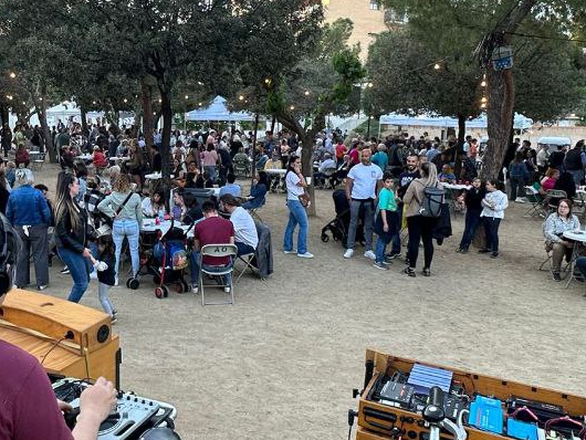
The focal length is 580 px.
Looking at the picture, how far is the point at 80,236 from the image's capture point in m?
6.69

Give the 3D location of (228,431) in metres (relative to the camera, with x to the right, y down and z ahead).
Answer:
(-0.58, 1.75, 4.73)

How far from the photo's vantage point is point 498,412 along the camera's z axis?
348 centimetres

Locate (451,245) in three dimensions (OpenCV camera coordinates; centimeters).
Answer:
(316, 55, 1301)

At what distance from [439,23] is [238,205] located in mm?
7608

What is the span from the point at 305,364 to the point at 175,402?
166 centimetres

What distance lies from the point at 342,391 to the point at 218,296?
3.32 metres

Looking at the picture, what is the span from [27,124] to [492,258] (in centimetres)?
2605

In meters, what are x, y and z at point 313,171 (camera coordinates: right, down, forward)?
(0.44, -1.53, 18.79)

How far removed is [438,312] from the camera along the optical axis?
333 inches

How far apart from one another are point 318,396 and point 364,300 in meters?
3.30

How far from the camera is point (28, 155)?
9.33 meters

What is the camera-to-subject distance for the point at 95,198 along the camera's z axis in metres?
11.4

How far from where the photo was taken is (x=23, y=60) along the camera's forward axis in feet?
42.9

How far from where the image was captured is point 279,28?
511 inches

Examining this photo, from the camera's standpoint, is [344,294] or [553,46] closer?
[344,294]

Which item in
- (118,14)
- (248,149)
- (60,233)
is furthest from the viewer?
(248,149)

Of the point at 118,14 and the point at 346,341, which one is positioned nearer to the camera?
the point at 346,341

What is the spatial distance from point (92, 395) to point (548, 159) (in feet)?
71.4

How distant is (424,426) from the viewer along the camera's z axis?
318 cm

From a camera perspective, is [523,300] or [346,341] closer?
[346,341]

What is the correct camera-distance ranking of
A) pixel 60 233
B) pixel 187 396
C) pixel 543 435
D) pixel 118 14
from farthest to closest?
pixel 118 14 > pixel 60 233 > pixel 187 396 > pixel 543 435

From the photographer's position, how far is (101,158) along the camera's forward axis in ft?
59.3
